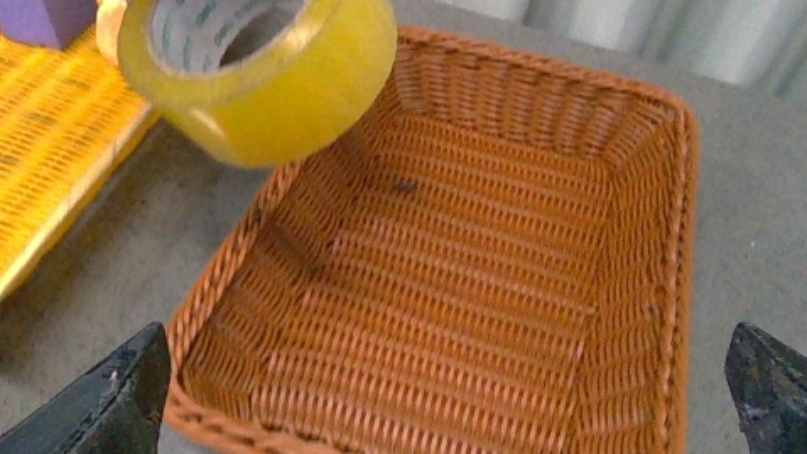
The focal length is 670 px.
what is distance of the tape at <262, 51> to the camera
1. 728 millimetres 2. 1245 millimetres 3. 249 millimetres 4. 426 millimetres
3
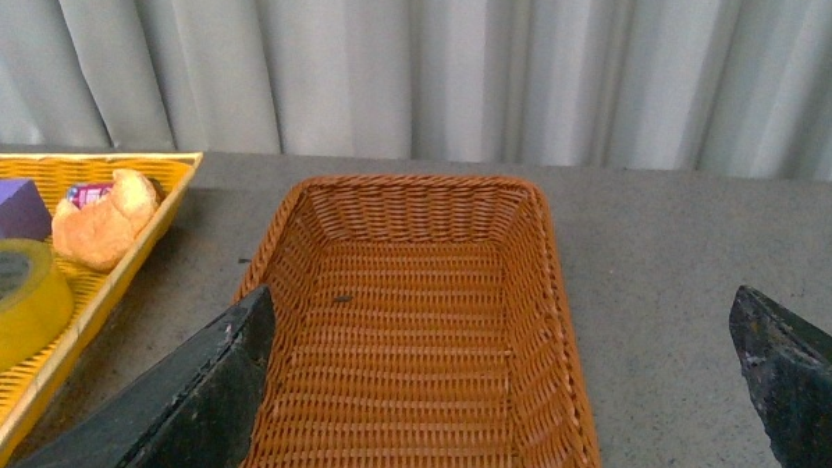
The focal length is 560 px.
what is distance of the yellow basket at <29, 385> to the camera
1. 730 millimetres 2. 339 millimetres
2
